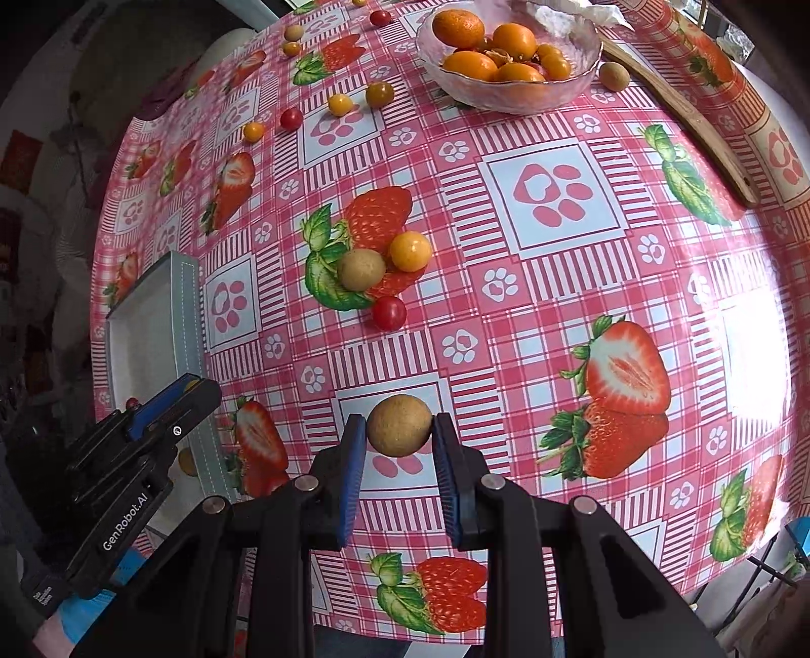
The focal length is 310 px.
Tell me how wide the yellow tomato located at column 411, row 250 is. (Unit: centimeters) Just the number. 2.2
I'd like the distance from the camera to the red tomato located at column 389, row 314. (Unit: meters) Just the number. 0.166
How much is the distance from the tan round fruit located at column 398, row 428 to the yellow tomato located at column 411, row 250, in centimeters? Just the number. 9.4
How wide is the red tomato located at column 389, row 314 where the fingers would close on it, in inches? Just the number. 0.8
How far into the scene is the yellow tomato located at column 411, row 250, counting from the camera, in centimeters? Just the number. 15.9
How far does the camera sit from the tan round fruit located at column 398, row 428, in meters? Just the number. 0.112
